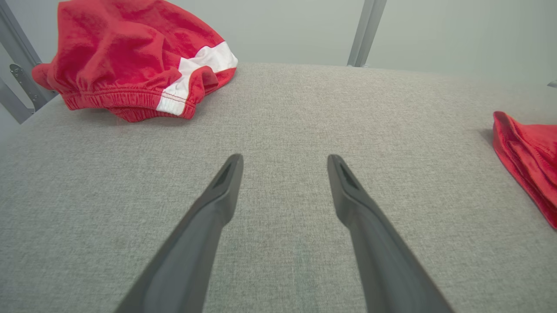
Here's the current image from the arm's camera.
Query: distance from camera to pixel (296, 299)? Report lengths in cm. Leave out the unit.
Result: 12.3
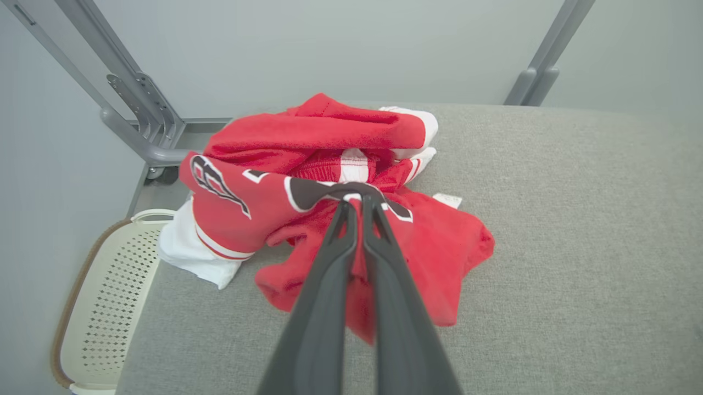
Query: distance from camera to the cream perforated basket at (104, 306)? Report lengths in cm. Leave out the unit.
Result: 48.2
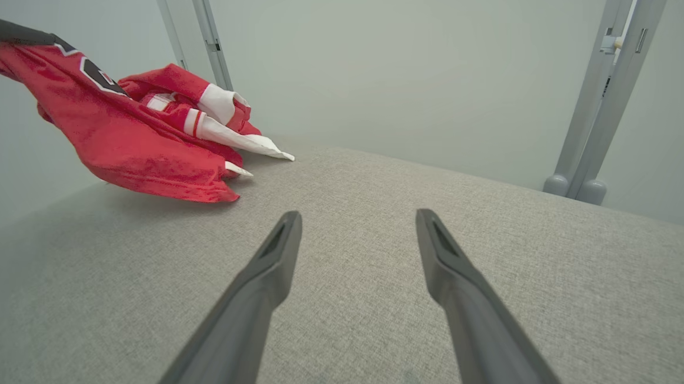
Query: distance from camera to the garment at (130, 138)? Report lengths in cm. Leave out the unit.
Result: 28.4
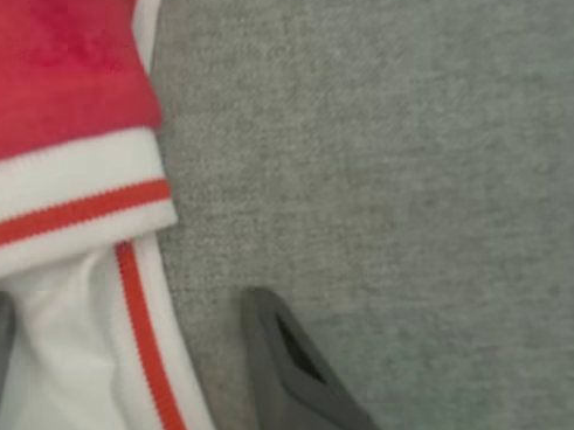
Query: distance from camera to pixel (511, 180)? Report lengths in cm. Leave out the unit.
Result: 10.8
